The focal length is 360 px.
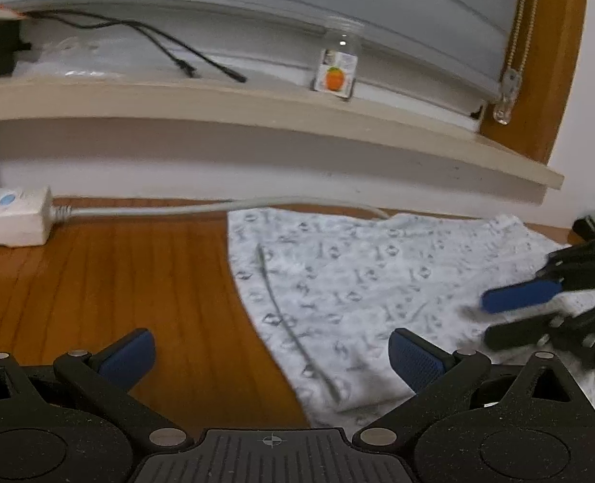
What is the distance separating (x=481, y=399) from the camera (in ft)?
0.255

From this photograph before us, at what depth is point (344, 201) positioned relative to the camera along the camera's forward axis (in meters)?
0.374

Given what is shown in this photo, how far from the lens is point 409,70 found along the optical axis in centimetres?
43.5

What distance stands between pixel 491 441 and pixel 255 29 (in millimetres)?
397

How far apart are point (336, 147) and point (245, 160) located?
9.6 centimetres

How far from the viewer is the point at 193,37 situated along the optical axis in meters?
0.320

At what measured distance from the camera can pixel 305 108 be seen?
284 mm

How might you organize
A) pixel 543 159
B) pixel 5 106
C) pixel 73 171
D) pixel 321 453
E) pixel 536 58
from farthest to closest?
pixel 543 159
pixel 536 58
pixel 73 171
pixel 5 106
pixel 321 453

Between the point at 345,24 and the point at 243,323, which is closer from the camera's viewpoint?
the point at 243,323

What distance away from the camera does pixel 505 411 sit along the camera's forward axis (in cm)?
5.9

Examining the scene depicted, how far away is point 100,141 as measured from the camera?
27.3 centimetres

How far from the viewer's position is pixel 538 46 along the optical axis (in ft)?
1.322

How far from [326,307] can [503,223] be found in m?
0.367

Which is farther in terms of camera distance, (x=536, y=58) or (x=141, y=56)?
(x=536, y=58)

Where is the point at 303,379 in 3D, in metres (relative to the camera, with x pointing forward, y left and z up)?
(0.174, -0.004, -0.071)

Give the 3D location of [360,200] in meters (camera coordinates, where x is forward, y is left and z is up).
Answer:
(0.407, -0.073, 0.047)

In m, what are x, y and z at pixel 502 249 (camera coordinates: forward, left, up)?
(0.381, -0.247, -0.010)

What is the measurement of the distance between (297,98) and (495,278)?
251mm

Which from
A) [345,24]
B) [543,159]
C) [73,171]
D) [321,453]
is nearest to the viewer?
[321,453]

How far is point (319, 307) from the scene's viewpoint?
225mm

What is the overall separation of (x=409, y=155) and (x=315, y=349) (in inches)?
11.52

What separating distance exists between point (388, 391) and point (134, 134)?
28.1cm
